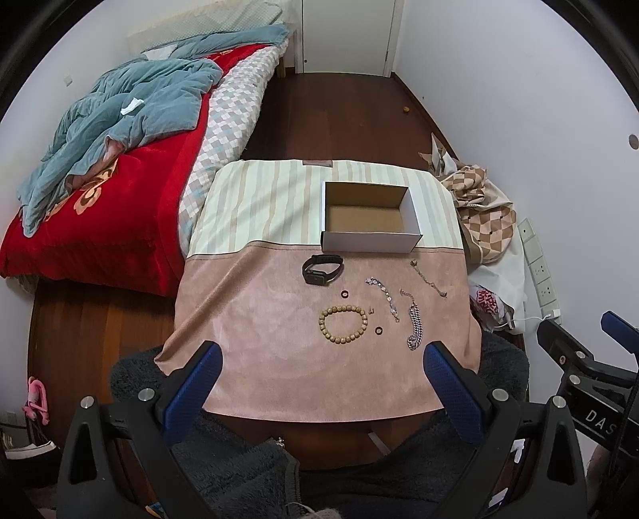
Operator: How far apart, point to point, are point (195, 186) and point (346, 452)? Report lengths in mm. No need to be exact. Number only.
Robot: 930
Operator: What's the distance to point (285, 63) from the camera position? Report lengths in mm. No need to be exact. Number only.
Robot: 1671
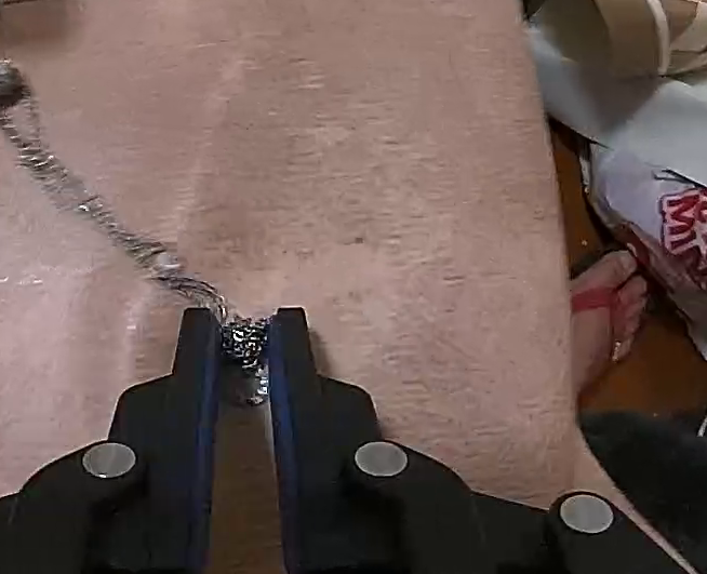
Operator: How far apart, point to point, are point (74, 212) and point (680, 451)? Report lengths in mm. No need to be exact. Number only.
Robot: 275
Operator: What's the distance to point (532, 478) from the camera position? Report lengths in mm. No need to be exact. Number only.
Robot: 135
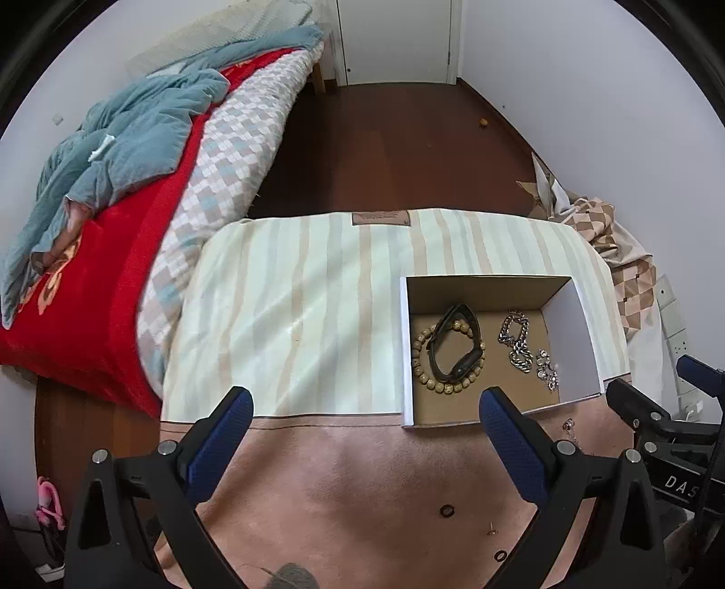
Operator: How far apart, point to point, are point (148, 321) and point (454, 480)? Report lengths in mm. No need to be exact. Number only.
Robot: 389
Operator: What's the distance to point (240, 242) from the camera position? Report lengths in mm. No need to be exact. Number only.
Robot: 344
